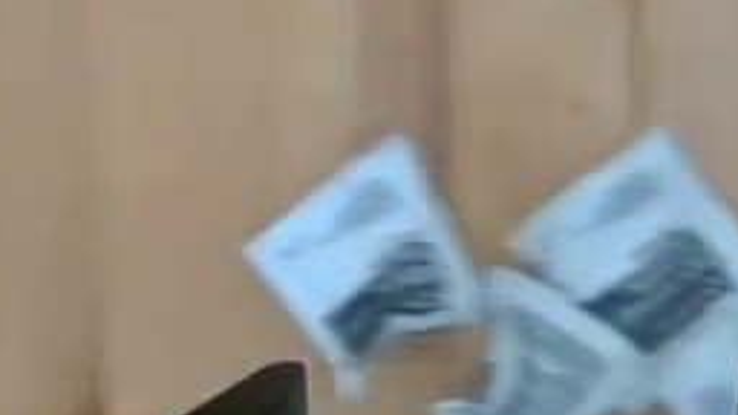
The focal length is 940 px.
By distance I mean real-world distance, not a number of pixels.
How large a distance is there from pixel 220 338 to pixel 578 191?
0.319ft

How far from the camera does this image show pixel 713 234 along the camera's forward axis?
0.220 m

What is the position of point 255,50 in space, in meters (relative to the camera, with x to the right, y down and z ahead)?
(-0.028, -0.039, 0.235)

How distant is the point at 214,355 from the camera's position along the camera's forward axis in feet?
0.786

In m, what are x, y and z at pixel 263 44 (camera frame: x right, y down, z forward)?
(-0.026, -0.040, 0.234)

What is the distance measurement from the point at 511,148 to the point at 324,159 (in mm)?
46

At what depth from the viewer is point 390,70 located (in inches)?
9.07

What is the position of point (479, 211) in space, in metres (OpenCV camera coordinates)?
(0.028, 0.001, 0.229)

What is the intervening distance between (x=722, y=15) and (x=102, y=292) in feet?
0.554

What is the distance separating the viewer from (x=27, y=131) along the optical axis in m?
0.244

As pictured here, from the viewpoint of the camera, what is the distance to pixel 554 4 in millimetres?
224

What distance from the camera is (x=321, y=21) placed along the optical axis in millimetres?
232

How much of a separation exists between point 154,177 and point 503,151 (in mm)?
88

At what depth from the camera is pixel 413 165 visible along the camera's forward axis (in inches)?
9.04

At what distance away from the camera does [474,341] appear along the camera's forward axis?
0.747 feet

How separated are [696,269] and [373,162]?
8.3 centimetres

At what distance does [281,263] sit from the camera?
0.768ft

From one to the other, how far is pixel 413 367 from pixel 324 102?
0.228 feet
